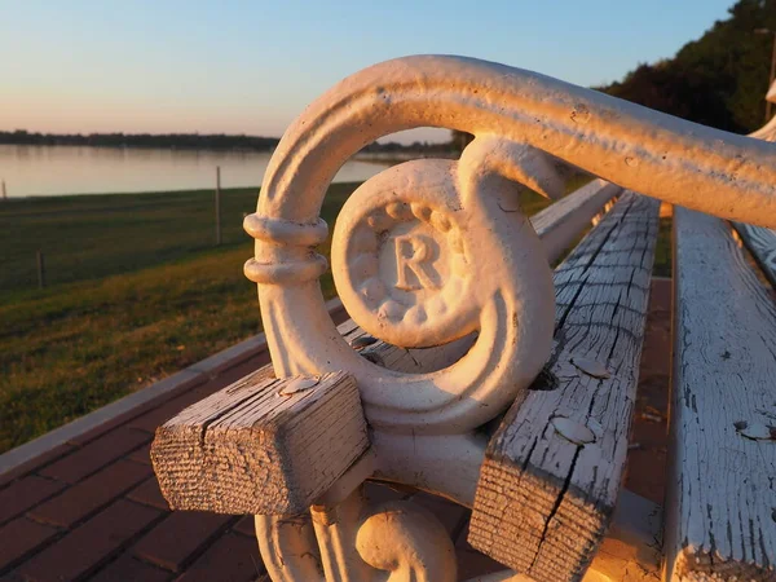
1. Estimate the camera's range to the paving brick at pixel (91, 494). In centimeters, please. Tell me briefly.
Estimated at 103.0 cm.
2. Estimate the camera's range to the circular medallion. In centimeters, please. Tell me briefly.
Estimated at 55.4 cm.
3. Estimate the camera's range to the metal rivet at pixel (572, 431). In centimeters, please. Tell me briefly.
Estimated at 50.4 cm.
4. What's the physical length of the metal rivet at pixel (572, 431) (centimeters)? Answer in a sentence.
I'd put the metal rivet at pixel (572, 431) at 2.5 cm.
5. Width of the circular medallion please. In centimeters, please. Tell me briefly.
7.5 cm, roughly.
